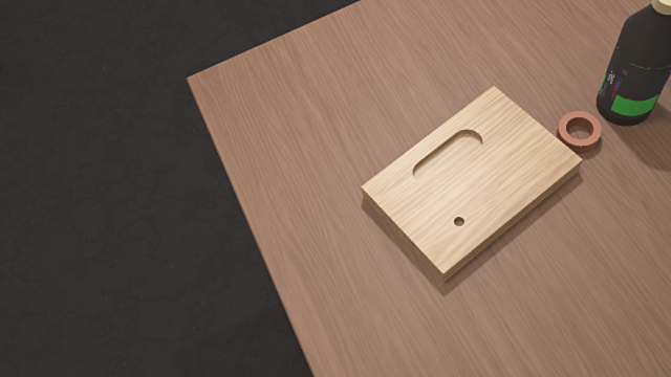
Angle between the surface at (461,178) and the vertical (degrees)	90
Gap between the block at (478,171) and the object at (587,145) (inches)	0.4
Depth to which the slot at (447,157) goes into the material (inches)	0.4
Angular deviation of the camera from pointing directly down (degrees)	28
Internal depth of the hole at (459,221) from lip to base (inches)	0.5
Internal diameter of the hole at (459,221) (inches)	0.5
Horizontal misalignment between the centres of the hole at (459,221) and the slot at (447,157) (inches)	3.4
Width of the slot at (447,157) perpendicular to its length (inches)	1.5
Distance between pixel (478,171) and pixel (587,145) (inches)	5.3
